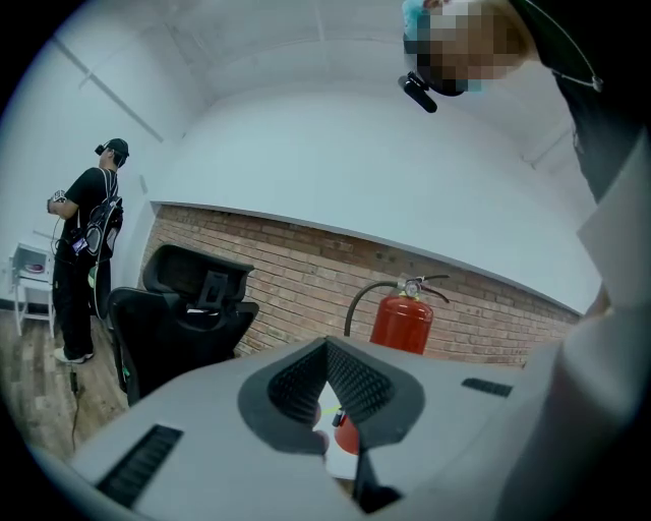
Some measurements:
1. The extinguisher @ (403, 321) is how far from the camera? Measure in mm.
approximately 283 mm
2. What's the length of the vector from the spot at pixel (382, 194) to the extinguisher @ (403, 321)? Measure in mm.
approximately 671 mm
3. Depth estimate for the spot at pixel (328, 147), please. Measure in mm.
approximately 825 mm
4. How far does the camera sit from the spot at pixel (431, 182)? Measure in mm.
approximately 713 mm
5. What's the distance to the spot at pixel (403, 273) from the camera position? Measure in mm.
approximately 809 mm
6. Work out which of the spot at pixel (382, 194) and the spot at pixel (222, 147) is closer to the camera.
the spot at pixel (382, 194)
7. The spot at pixel (206, 181) is how far from the camera? Measure in mm.
approximately 928 mm
8. the depth at the spot at pixel (383, 238)? Measure in mm.
approximately 712 mm
